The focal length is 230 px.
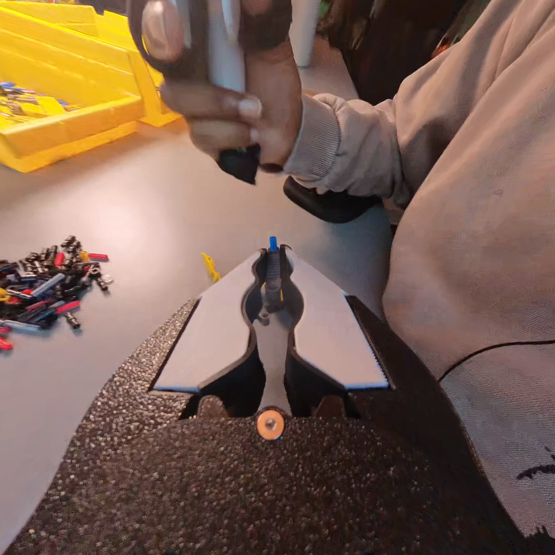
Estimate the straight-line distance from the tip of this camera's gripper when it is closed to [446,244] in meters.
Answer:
0.137

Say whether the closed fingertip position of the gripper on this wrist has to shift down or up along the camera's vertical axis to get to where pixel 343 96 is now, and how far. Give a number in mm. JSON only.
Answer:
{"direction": "up", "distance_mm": 448}

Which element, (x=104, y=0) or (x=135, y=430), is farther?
(x=104, y=0)

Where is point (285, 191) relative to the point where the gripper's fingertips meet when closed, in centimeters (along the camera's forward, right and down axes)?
(20.8, 1.2, -11.9)

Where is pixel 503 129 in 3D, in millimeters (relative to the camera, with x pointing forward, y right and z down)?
(162, 157, -103)

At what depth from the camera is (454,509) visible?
4.1 cm

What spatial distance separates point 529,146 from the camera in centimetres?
14.8

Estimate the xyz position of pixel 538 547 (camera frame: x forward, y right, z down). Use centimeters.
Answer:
(11.4, 12.7, 13.2)

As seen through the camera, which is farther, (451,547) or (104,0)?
(104,0)

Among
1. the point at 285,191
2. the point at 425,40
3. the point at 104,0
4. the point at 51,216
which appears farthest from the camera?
the point at 425,40

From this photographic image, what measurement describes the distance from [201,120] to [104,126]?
0.900 ft

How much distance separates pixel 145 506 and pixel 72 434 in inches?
6.03

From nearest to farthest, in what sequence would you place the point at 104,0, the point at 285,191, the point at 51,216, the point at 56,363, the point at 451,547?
1. the point at 451,547
2. the point at 56,363
3. the point at 51,216
4. the point at 285,191
5. the point at 104,0

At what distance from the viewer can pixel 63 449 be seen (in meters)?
0.137

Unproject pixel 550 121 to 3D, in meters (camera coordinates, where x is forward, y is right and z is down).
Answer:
(0.140, 0.165, -0.094)

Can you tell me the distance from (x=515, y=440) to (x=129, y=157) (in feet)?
1.614

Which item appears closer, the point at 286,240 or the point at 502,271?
the point at 502,271

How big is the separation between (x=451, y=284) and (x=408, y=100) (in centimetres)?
25.1

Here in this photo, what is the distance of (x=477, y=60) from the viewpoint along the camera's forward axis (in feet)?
0.719

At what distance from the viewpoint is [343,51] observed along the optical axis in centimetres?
309.9

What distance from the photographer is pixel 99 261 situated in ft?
0.731

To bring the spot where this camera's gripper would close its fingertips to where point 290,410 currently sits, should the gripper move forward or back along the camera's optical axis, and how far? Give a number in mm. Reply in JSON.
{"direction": "forward", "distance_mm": 20}

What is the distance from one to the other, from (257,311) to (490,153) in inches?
7.97

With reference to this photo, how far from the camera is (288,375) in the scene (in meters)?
0.082

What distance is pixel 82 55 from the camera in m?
0.350

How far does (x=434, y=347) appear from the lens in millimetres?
179

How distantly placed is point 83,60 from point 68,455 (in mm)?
533
